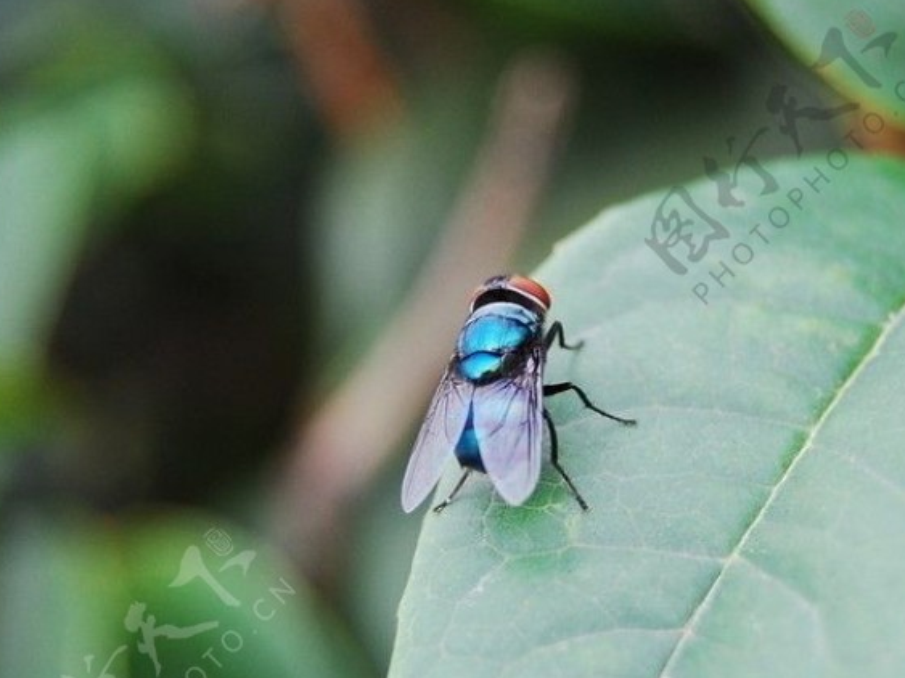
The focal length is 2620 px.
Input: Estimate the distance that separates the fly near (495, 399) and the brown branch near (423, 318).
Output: Just about 2.6cm.
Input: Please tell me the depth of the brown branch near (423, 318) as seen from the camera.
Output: 14.8cm or so.
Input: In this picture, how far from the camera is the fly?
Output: Roughly 12.2cm from the viewpoint.
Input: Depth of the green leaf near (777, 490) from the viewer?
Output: 11.0cm from the camera.
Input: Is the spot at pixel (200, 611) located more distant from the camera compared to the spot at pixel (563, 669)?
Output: Yes.
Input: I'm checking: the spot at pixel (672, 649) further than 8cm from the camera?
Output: Yes.
